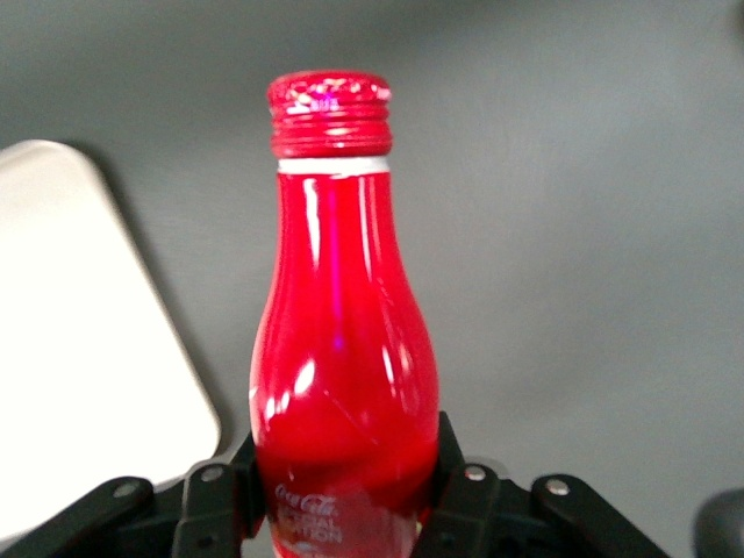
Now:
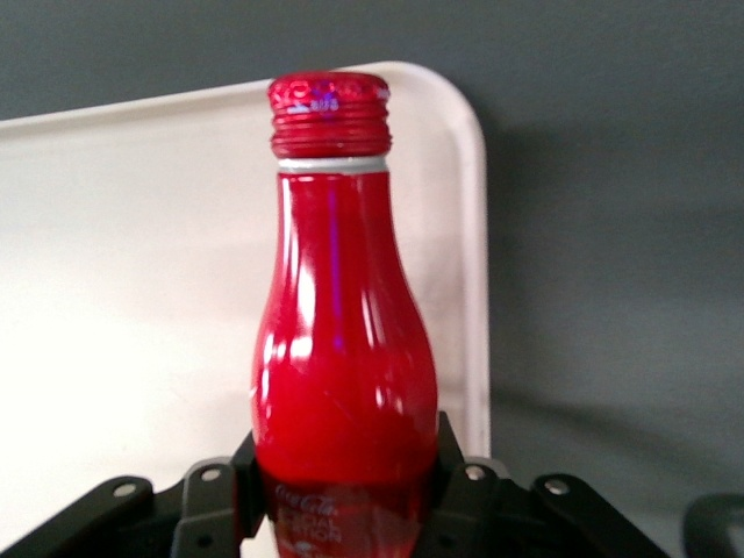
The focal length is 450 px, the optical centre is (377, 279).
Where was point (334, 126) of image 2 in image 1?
moved
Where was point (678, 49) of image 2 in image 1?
[157, 109]
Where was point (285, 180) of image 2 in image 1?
moved
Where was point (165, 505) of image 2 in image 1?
on the gripper
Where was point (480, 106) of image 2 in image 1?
[88, 156]
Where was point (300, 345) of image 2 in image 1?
moved
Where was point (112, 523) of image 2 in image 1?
on the gripper
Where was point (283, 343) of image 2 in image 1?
moved
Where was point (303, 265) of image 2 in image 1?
moved
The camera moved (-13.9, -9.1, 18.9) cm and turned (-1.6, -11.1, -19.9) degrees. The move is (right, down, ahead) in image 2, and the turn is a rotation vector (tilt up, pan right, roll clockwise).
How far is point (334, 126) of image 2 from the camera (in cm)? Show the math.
Same point in image 1: it moved, so can't triangulate
Depth ≈ 9.8 cm
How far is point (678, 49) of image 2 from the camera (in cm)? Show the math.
Same point in image 1: (157, 109)
Lens distortion: small
Without the rotation = (157, 109) rotated by (1.6, 11.1, 19.9) degrees = (321, 58)
Parallax in x = 321 - 678 = -357 px
Pixels from centre = 321 - 377 = -56 px
Depth = (focal length · move right - pixels from centre · move ahead) / parallax = (450 · (-13.9) - (-56) · 18.9) / (-357) = (-6255 - (-1058.4)) / (-357) = -5196.6 / (-357) = 14.6 cm
